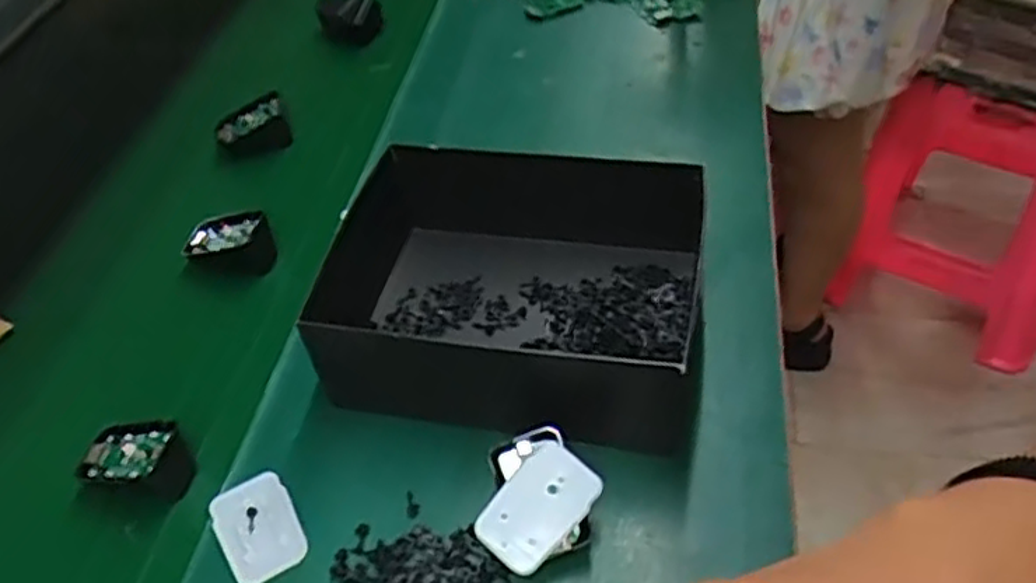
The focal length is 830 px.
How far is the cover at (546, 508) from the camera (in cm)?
45.7
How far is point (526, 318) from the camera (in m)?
0.52
